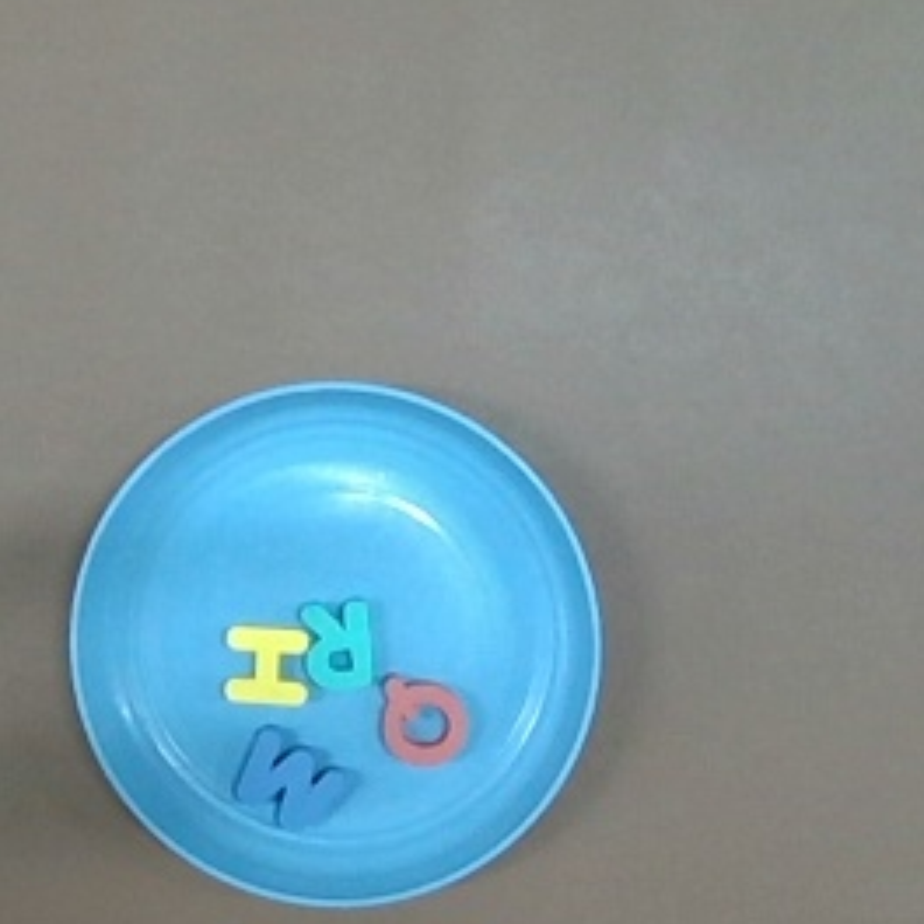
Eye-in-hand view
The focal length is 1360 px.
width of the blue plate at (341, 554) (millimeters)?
198 mm
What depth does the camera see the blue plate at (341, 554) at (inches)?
20.4 in
